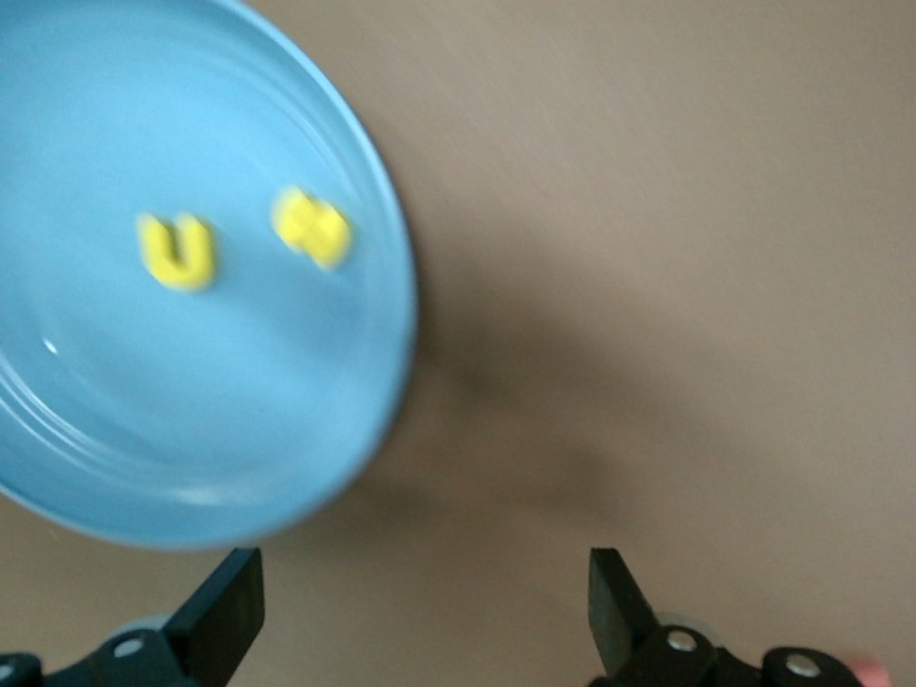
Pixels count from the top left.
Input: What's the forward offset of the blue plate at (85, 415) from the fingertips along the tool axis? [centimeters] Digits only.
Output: 5.5
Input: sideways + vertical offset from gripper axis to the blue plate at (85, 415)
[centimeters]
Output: 13.8 left, 3.2 up
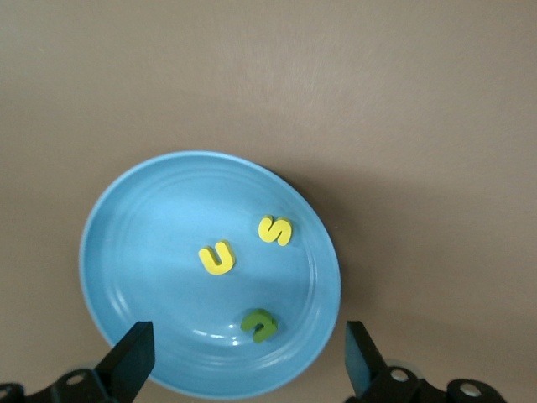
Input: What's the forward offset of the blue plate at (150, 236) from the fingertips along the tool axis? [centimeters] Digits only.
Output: 9.1
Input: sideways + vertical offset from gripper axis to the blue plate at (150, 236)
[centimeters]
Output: 8.4 left, 3.0 up
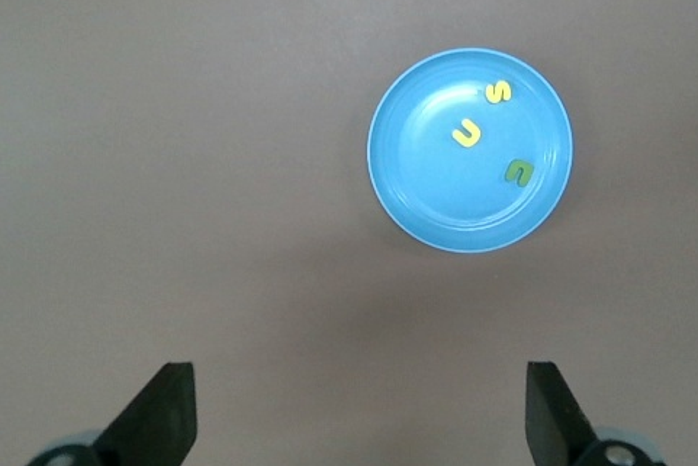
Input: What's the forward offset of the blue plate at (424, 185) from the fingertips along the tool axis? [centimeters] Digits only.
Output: 39.6
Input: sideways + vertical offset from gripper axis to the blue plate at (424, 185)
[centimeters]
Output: 3.6 right, 0.4 up
